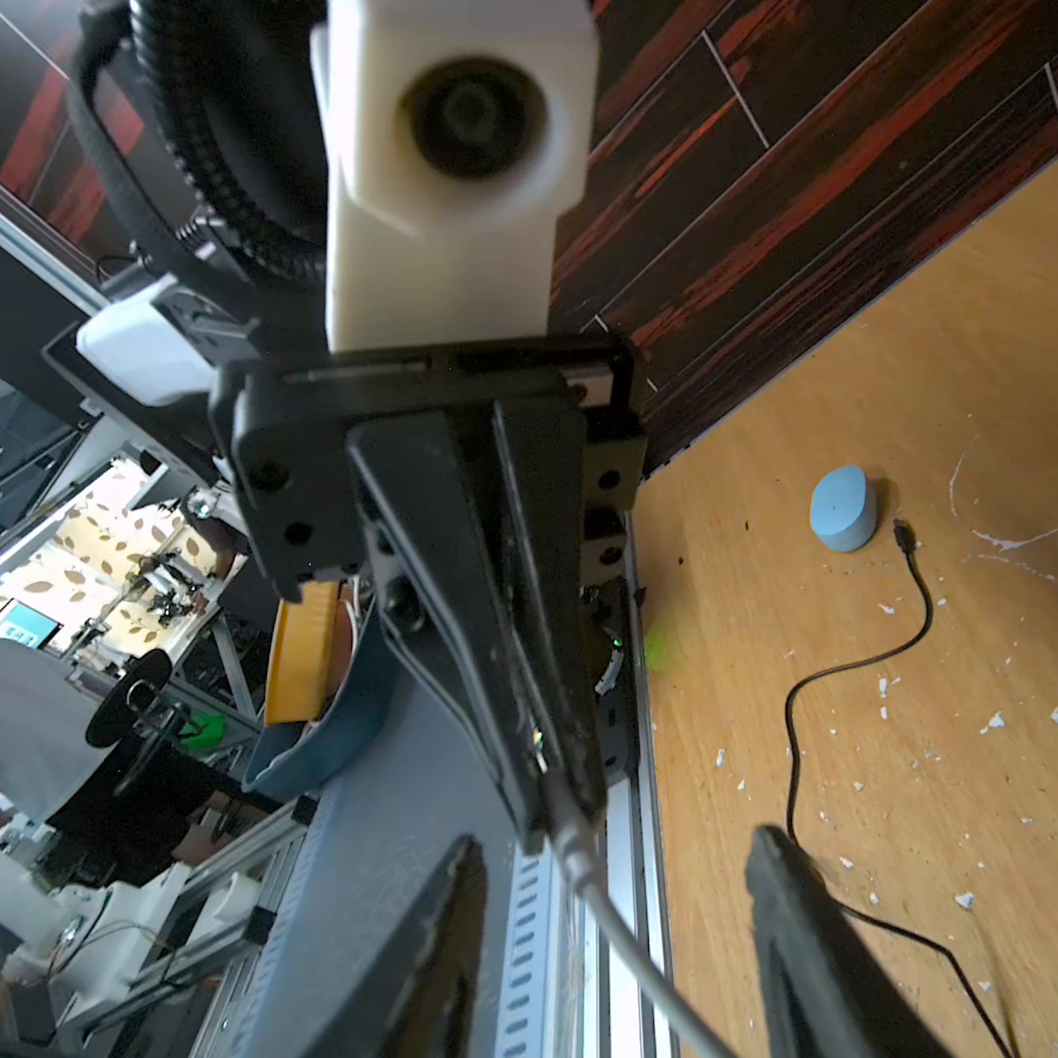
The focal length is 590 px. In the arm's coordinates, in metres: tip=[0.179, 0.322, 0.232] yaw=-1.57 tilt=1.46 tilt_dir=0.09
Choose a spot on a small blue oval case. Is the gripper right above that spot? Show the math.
Small blue oval case: pixel (846, 504)
Spot straight below the gripper: (605, 861)
Gap right in the picture ≈ 0.048 m
Gap up in the picture ≈ 0.289 m
Picture right, in the arm's axes = (cos(yaw), sin(yaw)) = (cos(-1.57), sin(-1.57)) = (0.001, -1.000)
Picture up, in the arm's axes = (-sin(yaw), cos(yaw)) = (1.000, 0.001)
Move = gap right · picture right + gap up · picture up = 0.048 · (0.001, -1.000) + 0.289 · (1.000, 0.001) = (0.289, -0.048) m
Goal = tip + move = (0.179, 0.322) + (0.289, -0.048) = (0.468, 0.274) m
Distance to move = √(0.289² + (-0.048)²) = 0.293 m
Lined up (within 0.02 m)? 0.293 ≥ 0.02, so no
